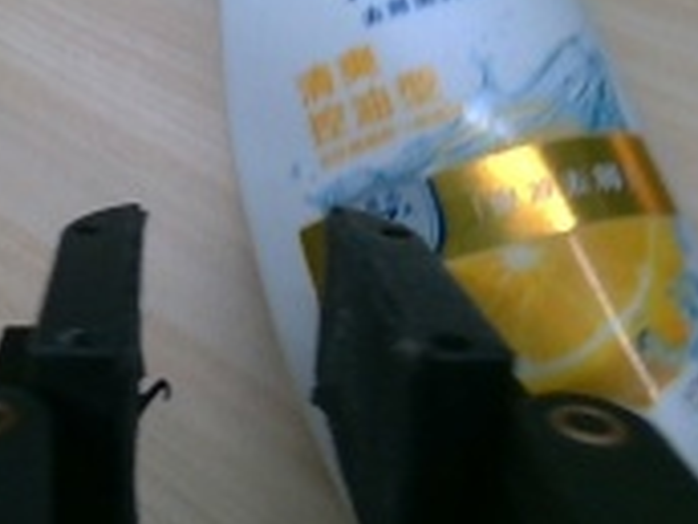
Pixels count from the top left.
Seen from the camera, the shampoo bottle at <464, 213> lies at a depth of 4.9 inches.
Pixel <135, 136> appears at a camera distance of 6.6 inches.
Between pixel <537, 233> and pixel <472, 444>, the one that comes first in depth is pixel <472, 444>.
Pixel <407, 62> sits 5.2 inches from the camera.
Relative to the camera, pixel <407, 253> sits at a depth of 3.6 inches.
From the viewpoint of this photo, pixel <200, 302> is 6.1 inches away.
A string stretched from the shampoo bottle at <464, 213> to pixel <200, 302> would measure 2.1 inches.
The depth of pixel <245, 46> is 5.6 inches.
